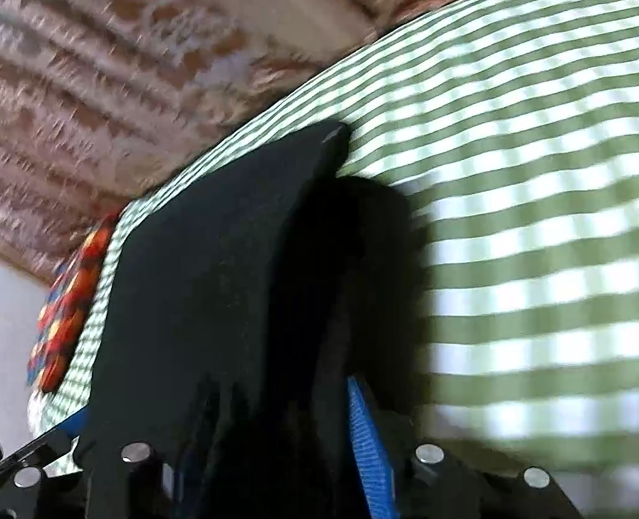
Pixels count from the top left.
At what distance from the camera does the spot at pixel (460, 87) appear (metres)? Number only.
0.248
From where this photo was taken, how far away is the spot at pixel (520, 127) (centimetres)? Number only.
19.4
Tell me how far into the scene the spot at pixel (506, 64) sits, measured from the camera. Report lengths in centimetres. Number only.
22.7
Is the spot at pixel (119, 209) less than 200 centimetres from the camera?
Yes.
